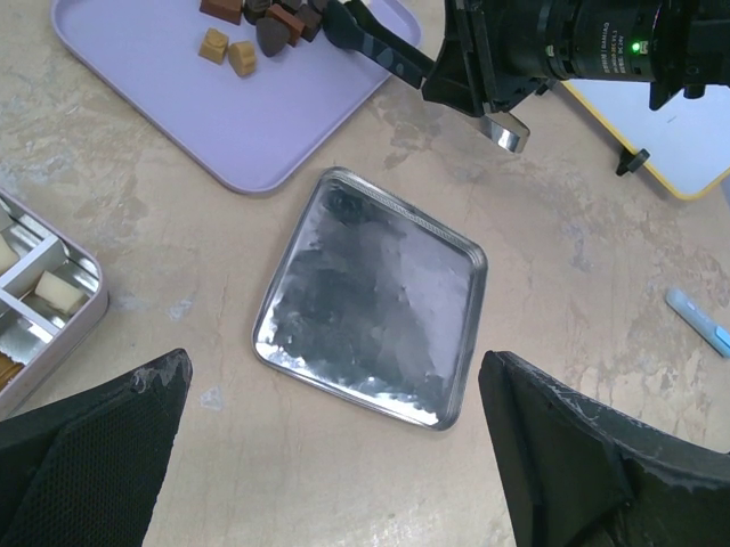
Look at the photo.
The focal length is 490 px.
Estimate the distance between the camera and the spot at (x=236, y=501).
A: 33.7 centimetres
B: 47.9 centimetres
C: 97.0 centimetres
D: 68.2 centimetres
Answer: A
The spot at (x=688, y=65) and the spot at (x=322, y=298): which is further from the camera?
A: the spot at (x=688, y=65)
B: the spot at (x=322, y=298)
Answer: B
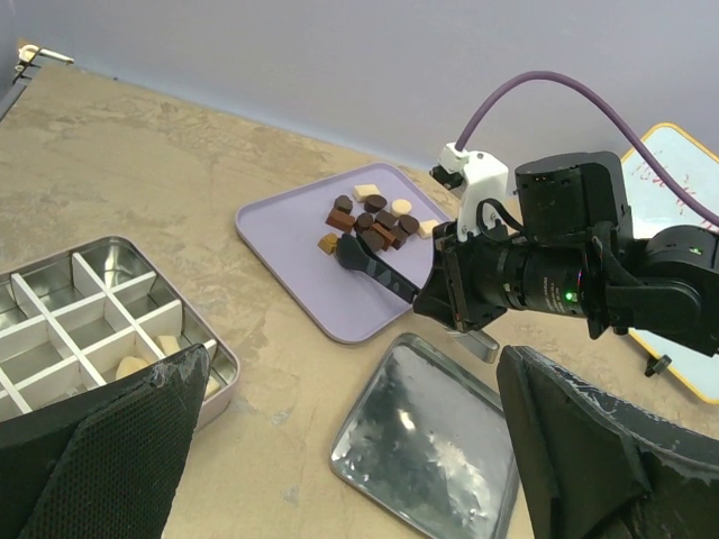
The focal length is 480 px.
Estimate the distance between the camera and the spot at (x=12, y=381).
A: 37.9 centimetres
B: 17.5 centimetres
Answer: A
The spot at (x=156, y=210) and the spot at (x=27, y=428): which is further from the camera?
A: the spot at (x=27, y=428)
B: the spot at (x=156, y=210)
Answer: B
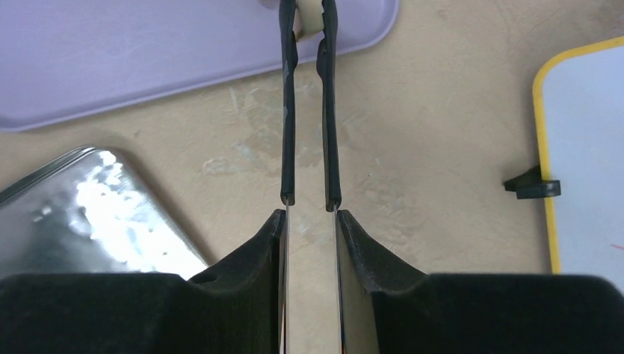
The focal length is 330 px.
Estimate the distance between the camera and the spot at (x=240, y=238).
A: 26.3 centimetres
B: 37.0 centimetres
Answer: A
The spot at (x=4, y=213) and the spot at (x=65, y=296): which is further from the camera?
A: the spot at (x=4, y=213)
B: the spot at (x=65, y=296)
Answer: A
